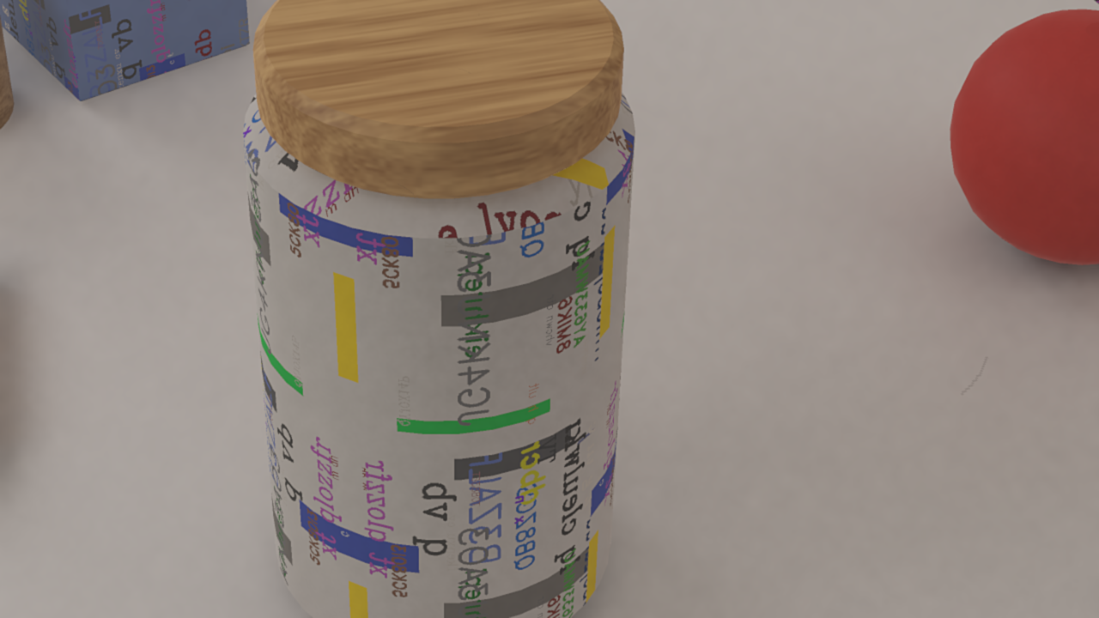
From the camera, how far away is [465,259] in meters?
0.369

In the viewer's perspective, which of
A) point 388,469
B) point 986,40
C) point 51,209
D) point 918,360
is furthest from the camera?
point 986,40

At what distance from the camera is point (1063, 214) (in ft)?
1.718

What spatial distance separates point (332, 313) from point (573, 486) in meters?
0.067

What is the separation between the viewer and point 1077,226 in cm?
52.5

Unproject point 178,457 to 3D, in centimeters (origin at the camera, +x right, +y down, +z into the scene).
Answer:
(-8.7, 3.5, 48.8)

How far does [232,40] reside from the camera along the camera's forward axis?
2.062 ft

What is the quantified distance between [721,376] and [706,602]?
77 millimetres

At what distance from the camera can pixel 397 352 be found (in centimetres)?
38.2

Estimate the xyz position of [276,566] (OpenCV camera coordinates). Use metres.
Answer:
(-0.060, 0.057, 0.461)

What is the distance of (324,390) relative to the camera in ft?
1.297

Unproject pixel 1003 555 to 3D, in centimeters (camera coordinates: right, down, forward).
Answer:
(10.2, 5.6, 46.9)

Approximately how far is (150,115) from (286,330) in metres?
0.225

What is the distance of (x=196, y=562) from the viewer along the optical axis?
46.1 centimetres

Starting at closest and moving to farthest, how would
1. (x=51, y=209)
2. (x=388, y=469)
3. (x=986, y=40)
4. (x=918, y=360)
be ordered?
1. (x=388, y=469)
2. (x=918, y=360)
3. (x=51, y=209)
4. (x=986, y=40)

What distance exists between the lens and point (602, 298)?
39.5 centimetres

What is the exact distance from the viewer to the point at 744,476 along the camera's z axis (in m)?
0.488

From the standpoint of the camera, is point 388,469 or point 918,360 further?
point 918,360

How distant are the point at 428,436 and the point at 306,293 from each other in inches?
1.42

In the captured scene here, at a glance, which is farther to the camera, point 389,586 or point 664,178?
point 664,178

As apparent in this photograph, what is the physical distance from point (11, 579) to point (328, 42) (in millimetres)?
154

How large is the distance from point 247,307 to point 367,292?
0.164m

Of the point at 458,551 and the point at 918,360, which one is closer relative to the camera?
the point at 458,551
